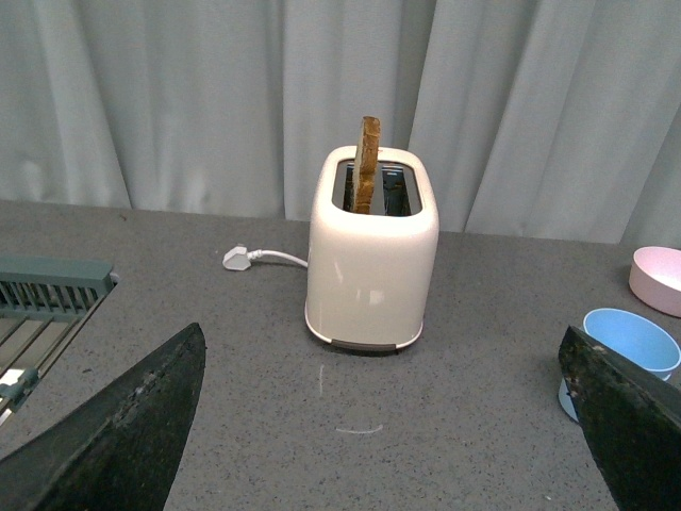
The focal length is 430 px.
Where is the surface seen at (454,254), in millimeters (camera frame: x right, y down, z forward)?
(180, -11, 666)

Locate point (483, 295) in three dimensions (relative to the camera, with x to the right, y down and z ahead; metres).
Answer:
(0.197, 0.046, 0.583)

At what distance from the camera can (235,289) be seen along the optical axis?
56.6 centimetres

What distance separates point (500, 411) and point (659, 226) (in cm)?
51.2

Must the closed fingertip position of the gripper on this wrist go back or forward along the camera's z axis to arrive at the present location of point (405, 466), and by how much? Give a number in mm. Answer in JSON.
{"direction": "forward", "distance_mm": 271}

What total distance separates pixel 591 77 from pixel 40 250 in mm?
829

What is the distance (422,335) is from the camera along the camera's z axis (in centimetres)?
50.9

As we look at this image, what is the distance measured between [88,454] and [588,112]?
0.711 metres

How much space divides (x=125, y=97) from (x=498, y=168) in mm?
584

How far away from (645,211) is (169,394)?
0.822 meters

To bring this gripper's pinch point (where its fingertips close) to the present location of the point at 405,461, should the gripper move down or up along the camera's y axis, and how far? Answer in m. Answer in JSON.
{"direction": "down", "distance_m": 0.159}

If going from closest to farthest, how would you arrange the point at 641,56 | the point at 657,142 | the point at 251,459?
1. the point at 251,459
2. the point at 641,56
3. the point at 657,142

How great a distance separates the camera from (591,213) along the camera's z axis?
2.259 feet

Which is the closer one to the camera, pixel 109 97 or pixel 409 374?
pixel 409 374

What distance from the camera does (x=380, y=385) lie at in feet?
1.454

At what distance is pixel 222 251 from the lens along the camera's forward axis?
64.3cm

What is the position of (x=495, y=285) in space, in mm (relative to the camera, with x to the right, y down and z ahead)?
(221, 34, 604)

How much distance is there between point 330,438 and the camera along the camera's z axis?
1.287 ft

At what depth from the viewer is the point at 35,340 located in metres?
0.540

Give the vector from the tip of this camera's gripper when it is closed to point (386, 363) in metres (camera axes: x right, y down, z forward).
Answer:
(0.042, 0.094, 0.368)

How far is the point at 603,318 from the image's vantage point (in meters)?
0.424

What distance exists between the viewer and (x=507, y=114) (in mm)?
592

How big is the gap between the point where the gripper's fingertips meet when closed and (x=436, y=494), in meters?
0.317

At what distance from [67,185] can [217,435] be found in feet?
1.903

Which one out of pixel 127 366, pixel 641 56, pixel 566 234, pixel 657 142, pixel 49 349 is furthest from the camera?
pixel 566 234

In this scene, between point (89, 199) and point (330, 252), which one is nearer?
point (330, 252)
